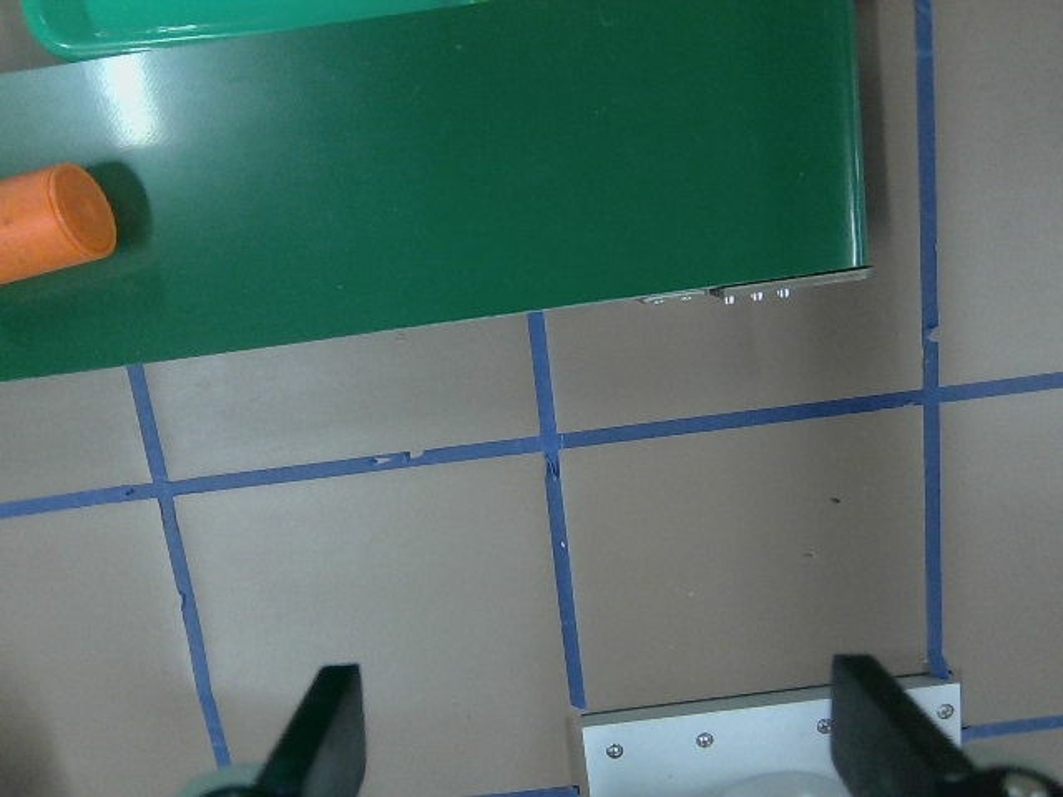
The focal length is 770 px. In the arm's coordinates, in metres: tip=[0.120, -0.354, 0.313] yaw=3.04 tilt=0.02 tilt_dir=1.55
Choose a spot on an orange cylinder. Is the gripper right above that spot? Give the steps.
Orange cylinder: at (57, 220)
Going straight down, the gripper lands at: (554, 422)
Offset right in the picture ~ -0.229 m
Offset up in the picture ~ 0.117 m
Picture right, in the arm's axes = (cos(yaw), sin(yaw)) = (cos(3.04), sin(3.04)) = (-0.995, 0.101)
Picture up, in the arm's axes = (-sin(yaw), cos(yaw)) = (-0.101, -0.995)
Move = offset right * picture right + offset up * picture up = -0.229 * (-0.995, 0.101) + 0.117 * (-0.101, -0.995) = (0.216, -0.140) m
New position = tip + move = (0.120, -0.354) + (0.216, -0.140) = (0.336, -0.494) m
Length of the move = sqrt(0.216**2 + (-0.140)**2) = 0.257 m
Lined up (within 0.02 m)? 0.257 >= 0.02, so no
